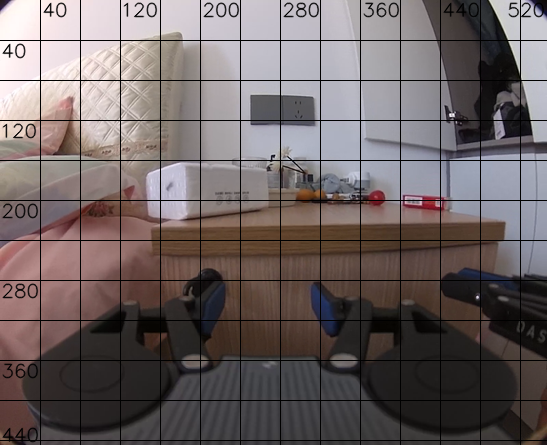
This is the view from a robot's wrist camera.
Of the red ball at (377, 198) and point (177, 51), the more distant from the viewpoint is point (177, 51).
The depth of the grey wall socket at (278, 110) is 61.2 centimetres.
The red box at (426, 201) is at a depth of 36.5 centimetres.
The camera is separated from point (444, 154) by 65.9 centimetres.
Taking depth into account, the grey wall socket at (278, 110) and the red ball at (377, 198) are 35.6 centimetres apart.
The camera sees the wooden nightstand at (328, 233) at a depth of 20.4 centimetres.
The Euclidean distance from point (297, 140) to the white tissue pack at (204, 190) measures 44.6 centimetres.
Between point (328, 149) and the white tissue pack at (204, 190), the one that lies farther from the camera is point (328, 149).
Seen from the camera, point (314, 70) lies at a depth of 60.0 centimetres.
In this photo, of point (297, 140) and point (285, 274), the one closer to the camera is point (285, 274).
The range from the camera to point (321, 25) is 57.3 centimetres.
